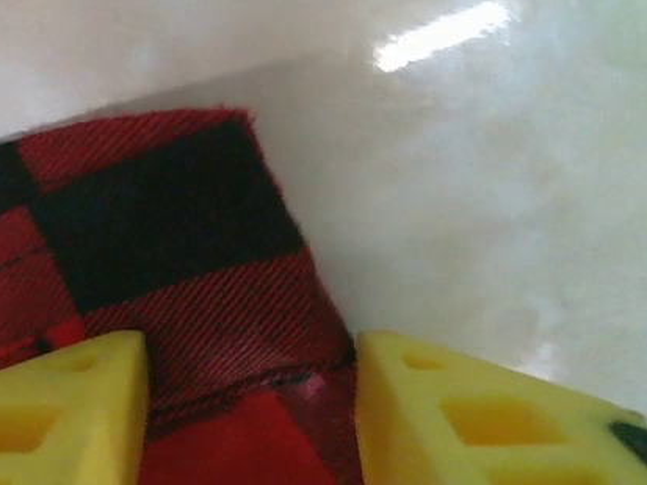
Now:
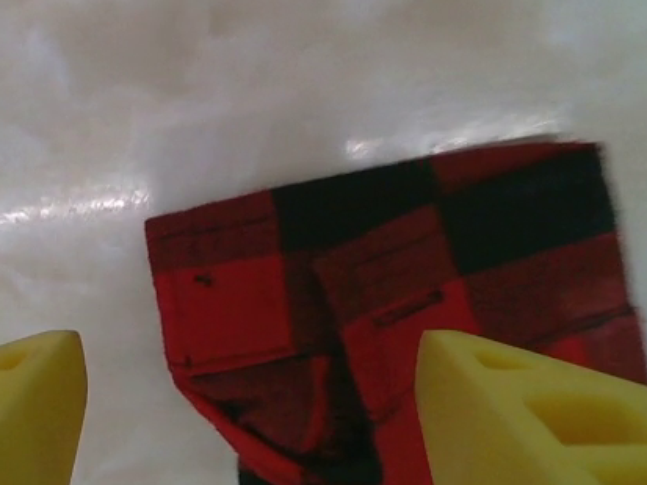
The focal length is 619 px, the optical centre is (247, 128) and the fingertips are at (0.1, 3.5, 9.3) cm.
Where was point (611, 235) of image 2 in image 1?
[294, 249]
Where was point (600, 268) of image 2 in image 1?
[279, 302]
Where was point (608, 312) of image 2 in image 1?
[302, 366]
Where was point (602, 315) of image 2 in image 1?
[292, 373]
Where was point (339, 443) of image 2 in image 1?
out of view
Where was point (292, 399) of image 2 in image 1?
out of view
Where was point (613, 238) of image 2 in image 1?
[294, 252]
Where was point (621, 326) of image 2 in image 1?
[327, 383]
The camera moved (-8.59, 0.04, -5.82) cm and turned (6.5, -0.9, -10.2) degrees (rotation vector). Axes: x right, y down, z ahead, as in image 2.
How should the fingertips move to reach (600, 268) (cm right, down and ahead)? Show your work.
In image 1: (279, 302)
Lens distortion: small
Corrected for the turn = (279, 302) rotated by (-6.5, 0.9, 10.2) degrees = (251, 384)
Parallax in x = 251 - 600 = -349 px
Pixels from centre = 251 - 247 = 4 px
Depth = (focal length * move right - pixels from centre * move ahead) / parallax = (619 * (-8.59) - 4 * (-5.82)) / (-349) = (-5317.21 - (-23.28)) / (-349) = -5293.93 / (-349) = 15.2 cm
Right of the camera = (x - centre x) * depth / focal length = (600 - 247) * 15.2 / 619 = 8.7 cm
Down from the camera = (y - centre y) * depth / focal length = (268 - 128) * 15.2 / 619 = 3.4 cm
Offset = (right, down, depth) - fingertips = (8.7, 3.4, 15.2) - (0.1, 3.5, 9.3) = (8.6, -0.1, 5.9) cm
If I closed now, would that point be between the fingertips? no
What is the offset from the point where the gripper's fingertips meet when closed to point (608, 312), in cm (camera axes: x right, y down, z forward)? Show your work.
In image 1: (302, 366)
Lens distortion: small
Corrected for the turn = (302, 366) rotated by (-6.5, 0.9, 10.2) degrees = (263, 458)
Parallax in x = 263 - 608 = -345 px
Pixels from centre = 263 - 247 = 16 px
Depth = (focal length * move right - pixels from centre * move ahead) / parallax = (619 * (-8.59) - 16 * (-5.82)) / (-345) = (-5317.21 - (-93.12)) / (-345) = -5224.09 / (-345) = 15.1 cm
Right of the camera: about 8.9 cm
Down from the camera: about 4.6 cm
Offset = (right, down, depth) - fingertips = (8.9, 4.6, 15.1) - (0.1, 3.5, 9.3) = (8.8, 1.1, 5.8) cm
If I closed now, would that point be between the fingertips? no
